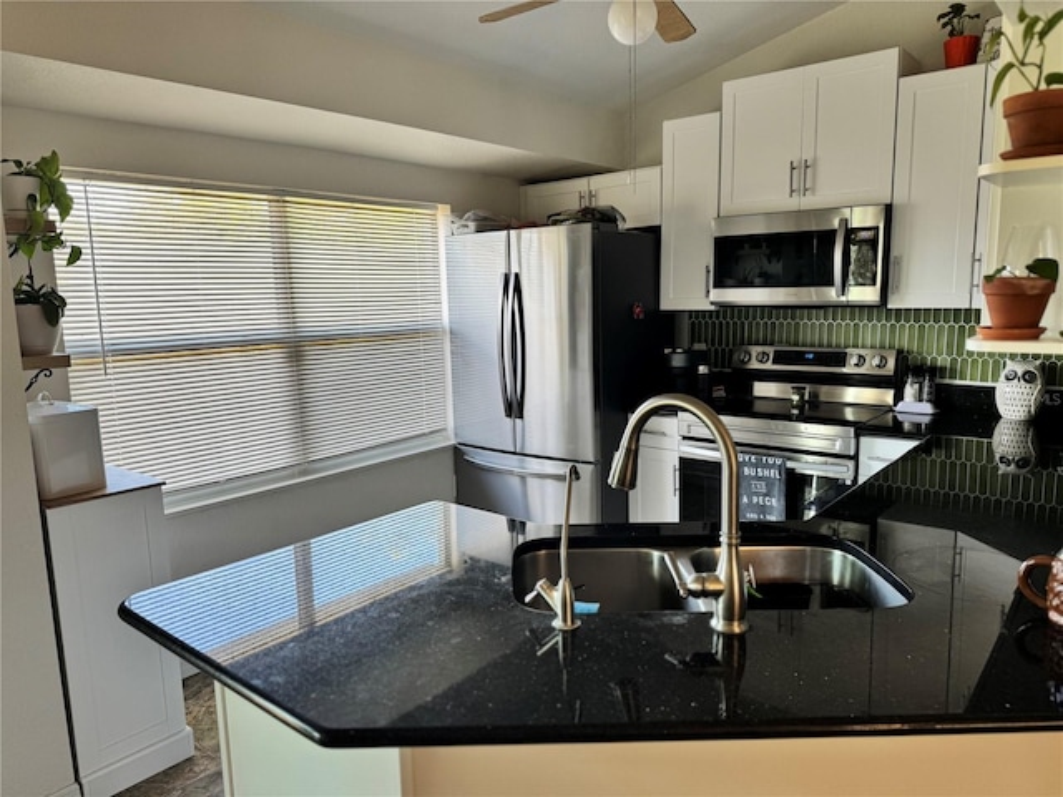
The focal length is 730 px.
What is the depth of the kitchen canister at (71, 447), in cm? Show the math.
Endpoints: (45, 393), (59, 499)
True span ≈ 32.9 cm
Apparent span = √((59 - 45)² + (499 - 393)²) = 107 px
Depth = focal length × true span / apparent span = 730 × 32.9 / 107 = 224.5 cm
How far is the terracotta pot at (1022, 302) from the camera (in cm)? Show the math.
Endpoints: (981, 290), (1054, 290)
True span ≈ 15.8 cm
Apparent span = 1054 - 981 = 73 px
Depth = focal length × true span / apparent span = 730 × 15.8 / 73 = 158.0 cm
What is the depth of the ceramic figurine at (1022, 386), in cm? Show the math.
Endpoints: (1019, 358), (1019, 421)
True span ≈ 26.1 cm
Apparent span = 421 - 358 = 63 px
Depth = focal length × true span / apparent span = 730 × 26.1 / 63 = 302.4 cm
